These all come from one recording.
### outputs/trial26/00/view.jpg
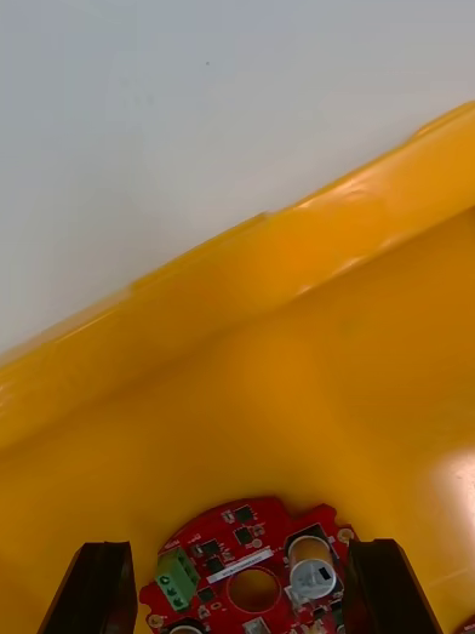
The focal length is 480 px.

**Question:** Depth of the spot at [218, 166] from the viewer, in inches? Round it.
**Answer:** 6 inches

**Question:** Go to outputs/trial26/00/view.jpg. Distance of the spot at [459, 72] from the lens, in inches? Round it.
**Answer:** 6 inches

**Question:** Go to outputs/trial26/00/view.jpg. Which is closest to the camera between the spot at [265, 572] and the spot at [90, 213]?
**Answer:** the spot at [90, 213]

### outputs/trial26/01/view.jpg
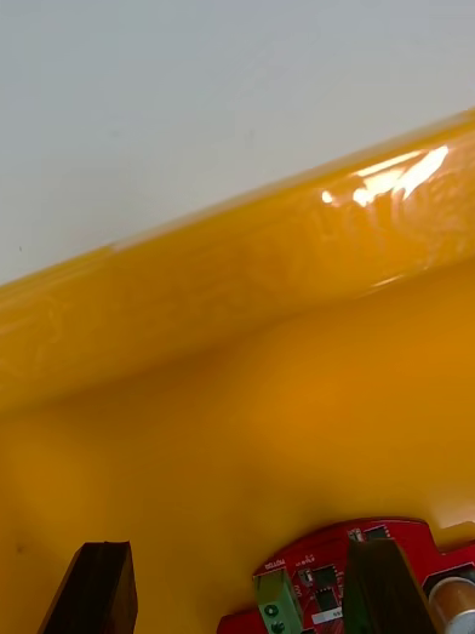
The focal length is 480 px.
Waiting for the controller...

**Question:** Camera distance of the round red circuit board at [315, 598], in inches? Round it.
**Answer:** 5 inches

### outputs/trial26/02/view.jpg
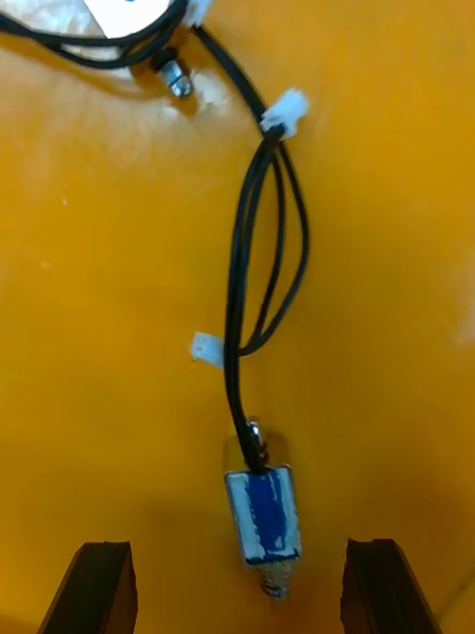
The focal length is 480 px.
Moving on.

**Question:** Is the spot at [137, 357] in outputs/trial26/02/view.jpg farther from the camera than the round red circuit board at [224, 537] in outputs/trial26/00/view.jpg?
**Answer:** no

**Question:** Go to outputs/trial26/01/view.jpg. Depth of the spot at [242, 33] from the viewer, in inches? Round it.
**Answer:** 5 inches

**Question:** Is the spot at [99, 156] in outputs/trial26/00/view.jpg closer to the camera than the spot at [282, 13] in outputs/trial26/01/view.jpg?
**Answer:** no

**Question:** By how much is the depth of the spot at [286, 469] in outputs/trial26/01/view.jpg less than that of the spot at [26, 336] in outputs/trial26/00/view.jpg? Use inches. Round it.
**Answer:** 1 inch

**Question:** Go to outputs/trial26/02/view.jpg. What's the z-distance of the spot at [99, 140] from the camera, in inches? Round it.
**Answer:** 4 inches

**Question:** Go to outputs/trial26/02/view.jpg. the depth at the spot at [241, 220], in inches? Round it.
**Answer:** 4 inches

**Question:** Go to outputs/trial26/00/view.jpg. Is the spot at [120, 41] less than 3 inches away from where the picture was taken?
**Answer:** no

